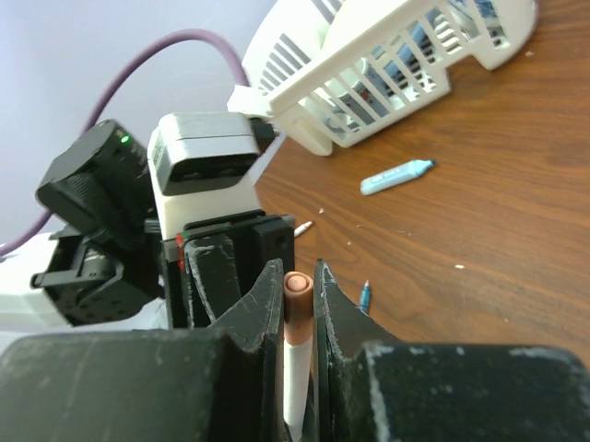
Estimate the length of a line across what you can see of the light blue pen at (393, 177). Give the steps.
True size ≈ 9.9 cm
Edge pixels: (361, 189), (434, 162)
Apparent size = √((434 − 361)² + (189 − 162)²) = 78 px
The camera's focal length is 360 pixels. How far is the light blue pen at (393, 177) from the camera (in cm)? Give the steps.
Depth = focal length × true size / apparent size = 360 × 9.9 / 78 = 45.7 cm
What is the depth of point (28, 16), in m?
0.497
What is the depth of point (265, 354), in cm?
6.8
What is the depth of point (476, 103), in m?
0.437
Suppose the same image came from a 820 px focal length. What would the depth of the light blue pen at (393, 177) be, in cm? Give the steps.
Depth = focal length × true size / apparent size = 820 × 9.9 / 78 = 104.1 cm
